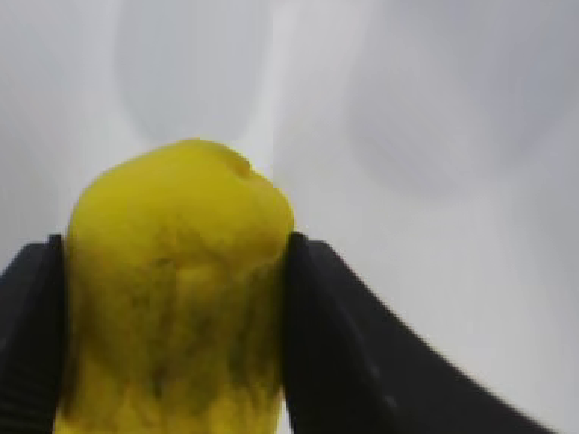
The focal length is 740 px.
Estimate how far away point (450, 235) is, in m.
0.212
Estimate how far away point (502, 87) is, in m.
0.210
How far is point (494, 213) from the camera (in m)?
0.209
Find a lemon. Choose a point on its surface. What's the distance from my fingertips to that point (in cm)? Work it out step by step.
Where the fingertips would meet: pixel (172, 292), depth: about 12.1 cm
Lemon: pixel (178, 235), depth: about 10.8 cm
Ahead = object depth - fingertip depth = 10.8 - 12.1 = -1.3 cm
Right of the fingertips: about 0.1 cm
Down from the fingertips: about -1.1 cm
Total distance = sqrt(ahead^2 + right^2 + down^2) = sqrt((-1.3)^2 + 0.1^2 + (-1.1)^2) = 1.7 cm
